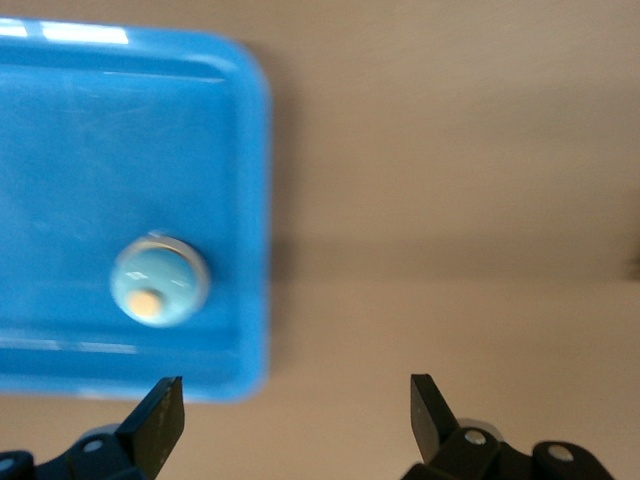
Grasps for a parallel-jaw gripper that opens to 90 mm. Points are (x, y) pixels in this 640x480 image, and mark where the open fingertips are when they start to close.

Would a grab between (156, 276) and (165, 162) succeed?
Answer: No

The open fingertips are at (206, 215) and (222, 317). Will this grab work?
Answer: No

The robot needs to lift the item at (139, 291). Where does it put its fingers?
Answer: [[114, 241], [214, 307]]

